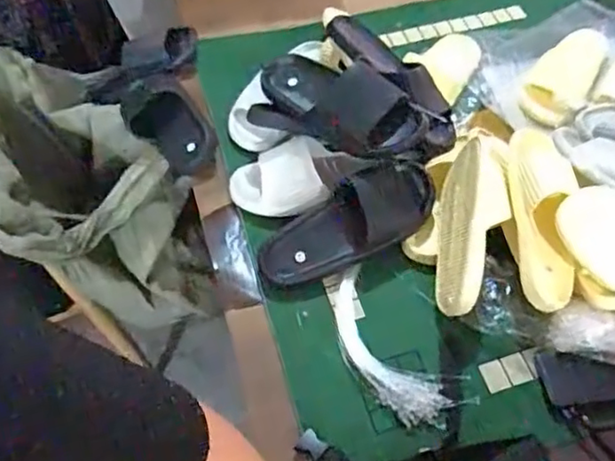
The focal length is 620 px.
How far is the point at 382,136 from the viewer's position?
0.857m

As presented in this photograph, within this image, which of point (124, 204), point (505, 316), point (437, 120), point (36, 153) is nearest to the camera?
point (505, 316)

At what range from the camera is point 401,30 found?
1.168m

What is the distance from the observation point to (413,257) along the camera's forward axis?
2.846 ft

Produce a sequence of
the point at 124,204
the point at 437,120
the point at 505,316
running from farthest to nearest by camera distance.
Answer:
the point at 124,204 > the point at 437,120 > the point at 505,316

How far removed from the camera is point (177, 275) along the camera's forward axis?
1.108 metres

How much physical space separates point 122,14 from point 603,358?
4.509 ft

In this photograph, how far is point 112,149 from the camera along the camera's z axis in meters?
1.118

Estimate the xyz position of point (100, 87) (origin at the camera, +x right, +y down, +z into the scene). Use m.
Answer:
(-0.382, -0.266, 1.184)

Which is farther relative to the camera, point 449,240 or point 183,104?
point 183,104

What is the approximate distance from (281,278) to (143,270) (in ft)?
1.112

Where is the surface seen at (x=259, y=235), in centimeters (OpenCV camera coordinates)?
(-6.8, 0.7, 90.6)

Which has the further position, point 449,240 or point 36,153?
point 36,153

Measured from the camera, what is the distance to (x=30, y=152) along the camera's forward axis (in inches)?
45.30

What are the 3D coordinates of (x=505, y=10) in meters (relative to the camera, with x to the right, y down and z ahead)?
(0.383, -0.427, 1.181)

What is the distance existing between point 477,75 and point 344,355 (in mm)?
555

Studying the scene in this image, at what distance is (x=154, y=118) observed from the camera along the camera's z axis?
3.582 feet

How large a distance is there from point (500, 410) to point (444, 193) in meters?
0.307

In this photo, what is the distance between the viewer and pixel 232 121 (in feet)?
3.355

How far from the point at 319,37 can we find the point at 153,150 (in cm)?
35.2

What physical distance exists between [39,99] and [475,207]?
793 millimetres

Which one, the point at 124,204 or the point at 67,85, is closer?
the point at 124,204

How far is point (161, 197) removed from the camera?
3.575ft
